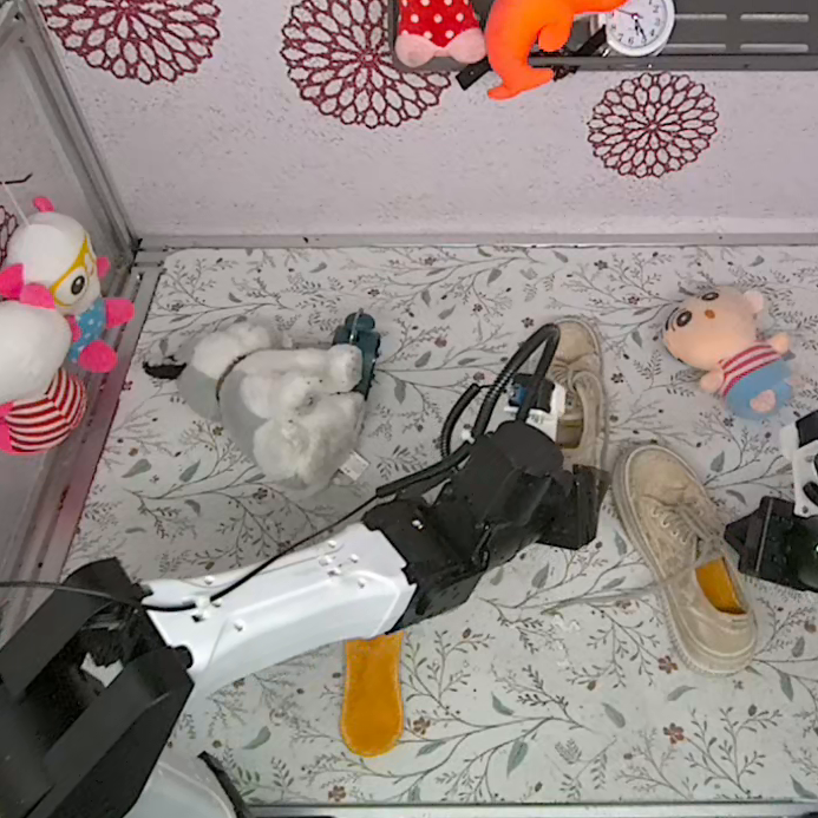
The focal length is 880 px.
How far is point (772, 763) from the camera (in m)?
0.812
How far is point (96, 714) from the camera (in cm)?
43.0
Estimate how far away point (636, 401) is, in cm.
107.3
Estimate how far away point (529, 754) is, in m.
0.817
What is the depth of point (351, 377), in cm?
95.6
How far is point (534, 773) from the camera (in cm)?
80.8
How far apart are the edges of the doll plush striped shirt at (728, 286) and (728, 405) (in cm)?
14.4
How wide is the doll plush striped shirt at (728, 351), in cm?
14.4
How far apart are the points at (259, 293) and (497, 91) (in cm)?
48.0
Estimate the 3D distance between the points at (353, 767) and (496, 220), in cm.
73.0
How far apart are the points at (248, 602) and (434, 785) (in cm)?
40.3
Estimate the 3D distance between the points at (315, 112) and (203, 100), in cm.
13.8
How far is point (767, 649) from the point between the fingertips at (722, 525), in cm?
16.8
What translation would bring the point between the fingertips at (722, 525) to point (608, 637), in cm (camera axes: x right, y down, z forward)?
-9.6, 13.1, 7.7
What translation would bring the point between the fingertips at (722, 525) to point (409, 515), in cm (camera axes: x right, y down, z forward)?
-27.1, -4.6, -16.8
